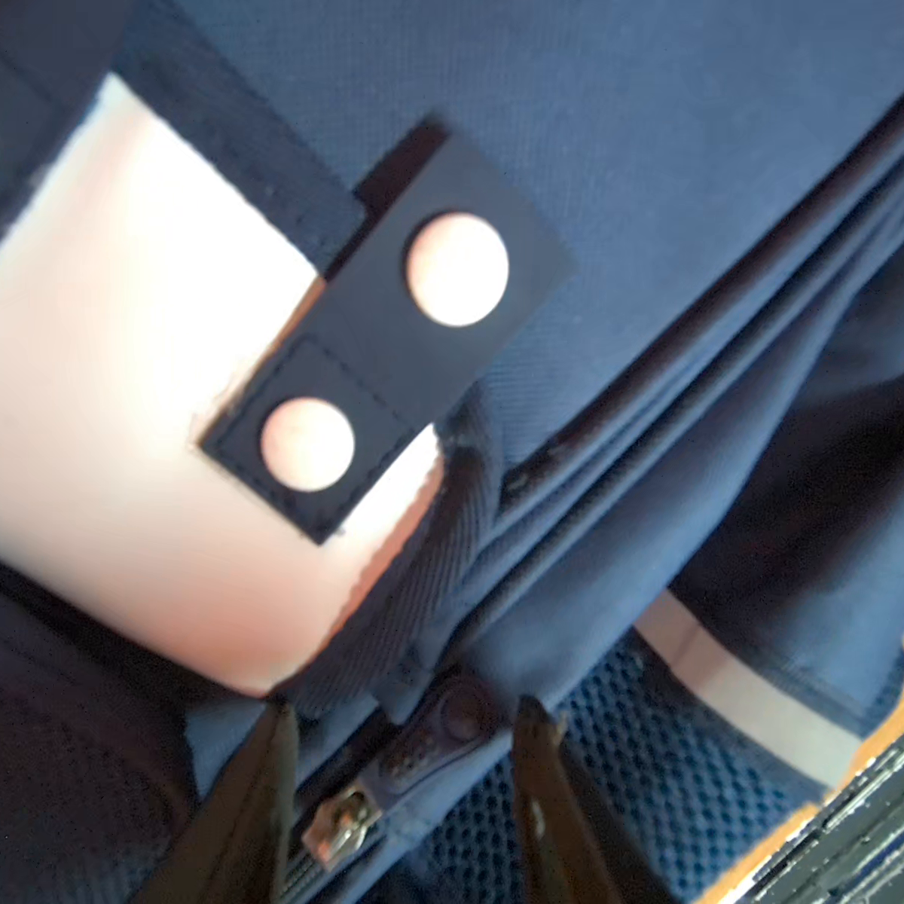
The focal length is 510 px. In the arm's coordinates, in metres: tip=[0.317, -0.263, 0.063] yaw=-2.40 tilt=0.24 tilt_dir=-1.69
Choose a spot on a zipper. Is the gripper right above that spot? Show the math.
Zipper: at (452, 723)
Going straight down, the gripper lands at: (395, 725)
Offset right in the image: about 0.011 m
Offset up in the image: about 0.000 m
Image right, in the arm's axes = (cos(yaw), sin(yaw)) = (cos(-2.40), sin(-2.40)) = (-0.737, -0.675)
Image up, in the arm's axes = (-sin(yaw), cos(yaw)) = (0.675, -0.737)
Move = offset right * image right + offset up * image up = 0.011 * (-0.737, -0.675) + 0.000 * (0.675, -0.737) = (-0.008, -0.007) m
Target = tip + move = (0.317, -0.263) + (-0.008, -0.007) = (0.309, -0.270) m
Length of the move = sqrt((-0.008)^2 + (-0.007)^2) = 0.011 m
Lined up (within 0.02 m)? 0.011 < 0.02, so yes
